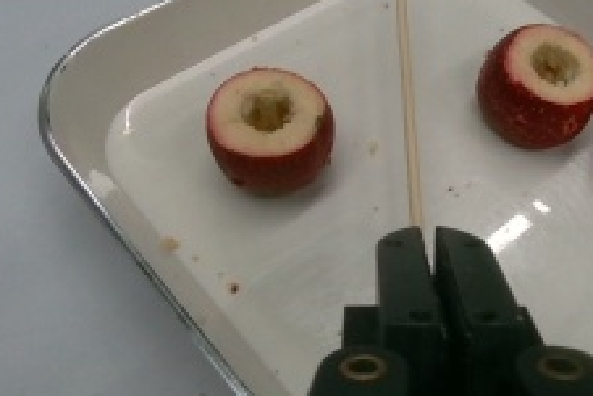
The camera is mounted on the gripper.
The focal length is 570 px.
### Estimate the fruit at (271, 119)'s real width, not how big it looks in the image. No need to be exact. Don't use digits.
Three centimetres.

### What is the depth value of the fruit at (271, 119)? No need to be exact. Don't use digits.
Fourteen centimetres.

